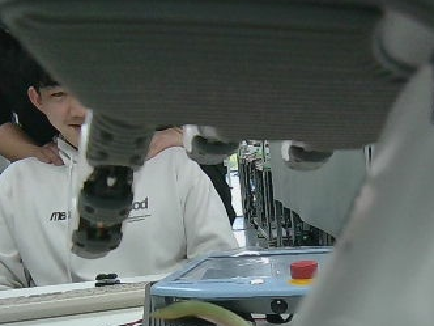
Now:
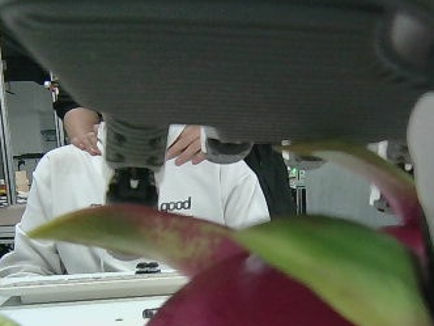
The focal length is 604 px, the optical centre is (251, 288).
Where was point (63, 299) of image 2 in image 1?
[24, 316]
